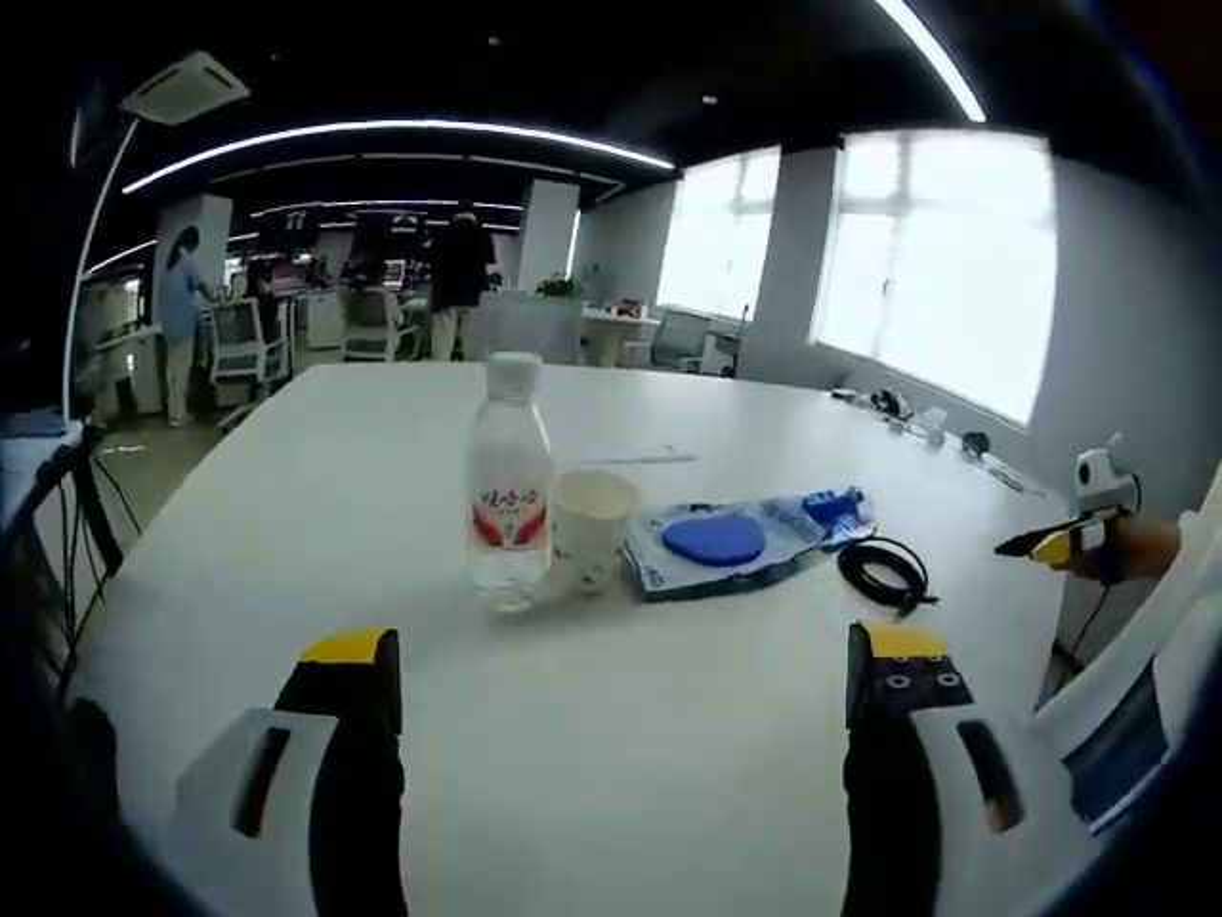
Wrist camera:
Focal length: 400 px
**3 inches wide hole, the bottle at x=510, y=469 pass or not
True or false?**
True

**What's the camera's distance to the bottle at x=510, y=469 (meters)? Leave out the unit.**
0.223

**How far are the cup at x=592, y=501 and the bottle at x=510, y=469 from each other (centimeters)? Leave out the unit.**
8.4

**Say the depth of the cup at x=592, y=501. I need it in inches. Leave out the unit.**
11.5

